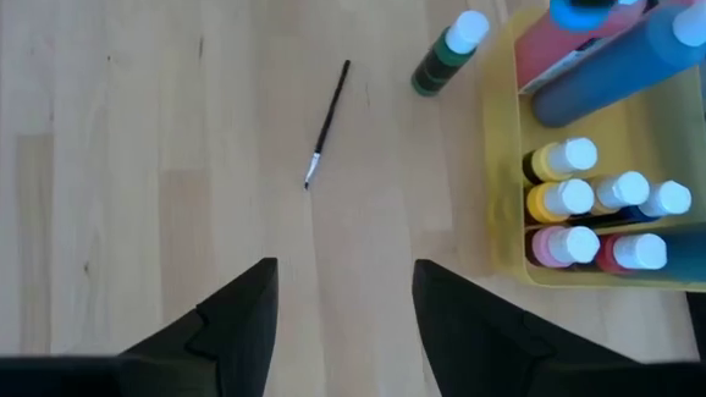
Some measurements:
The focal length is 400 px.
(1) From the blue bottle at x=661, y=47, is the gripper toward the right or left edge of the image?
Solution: left
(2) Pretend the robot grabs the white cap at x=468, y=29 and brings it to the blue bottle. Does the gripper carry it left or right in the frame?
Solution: right
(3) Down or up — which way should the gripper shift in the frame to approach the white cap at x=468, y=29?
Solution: up
